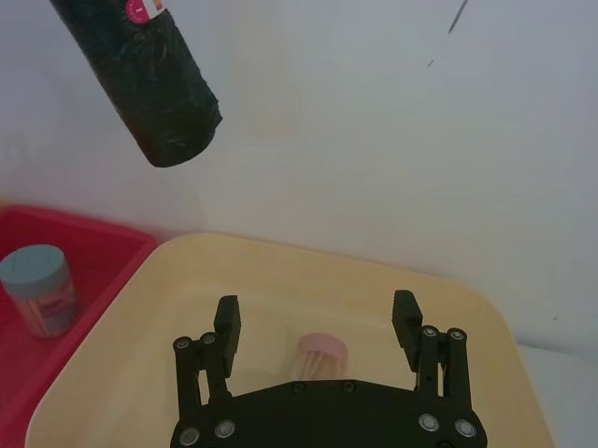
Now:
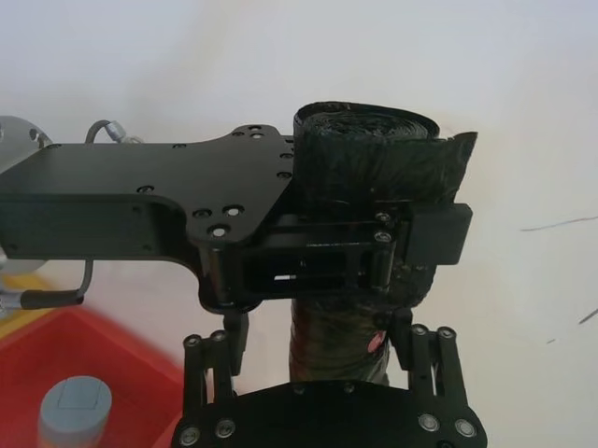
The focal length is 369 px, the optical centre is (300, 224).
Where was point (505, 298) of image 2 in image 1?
[376, 32]
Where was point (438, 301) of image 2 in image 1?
[318, 62]
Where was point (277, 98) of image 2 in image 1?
out of view
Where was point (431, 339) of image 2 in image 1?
on the gripper
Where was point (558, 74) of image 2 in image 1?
out of view
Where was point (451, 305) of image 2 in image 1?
[332, 62]
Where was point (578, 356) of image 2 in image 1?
[459, 67]
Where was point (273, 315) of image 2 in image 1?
hidden
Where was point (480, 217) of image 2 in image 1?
out of view
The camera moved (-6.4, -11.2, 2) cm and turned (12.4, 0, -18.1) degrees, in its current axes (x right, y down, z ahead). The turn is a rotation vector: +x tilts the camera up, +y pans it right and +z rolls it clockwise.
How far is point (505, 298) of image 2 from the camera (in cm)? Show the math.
In image 1: (376, 32)
Lens distortion: small
With the camera's turn undone = (376, 32) rotated by (-12.4, 0, 18.1) degrees = (410, 153)
Parallax in y = 153 − 298 = -145 px
Pixels from centre = 153 − 224 = -71 px
Depth = (focal length × move down − pixels from centre × move ahead) ÷ parallax = (369 × (-11.2) − (-71) × 2) ÷ (-145) = (-4132.8 − (-142)) ÷ (-145) = -3990.8 ÷ (-145) = 27.5 cm
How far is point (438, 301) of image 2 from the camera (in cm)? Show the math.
In image 1: (318, 62)
Lens distortion: small
With the camera's turn undone = (318, 62) rotated by (-12.4, 0, 18.1) degrees = (351, 161)
Parallax in y = 161 − 301 = -140 px
Pixels from centre = 161 − 224 = -63 px
Depth = (focal length × move down − pixels from centre × move ahead) ÷ parallax = (369 × (-11.2) − (-63) × 2) ÷ (-140) = (-4132.8 − (-126)) ÷ (-140) = -4006.8 ÷ (-140) = 28.6 cm
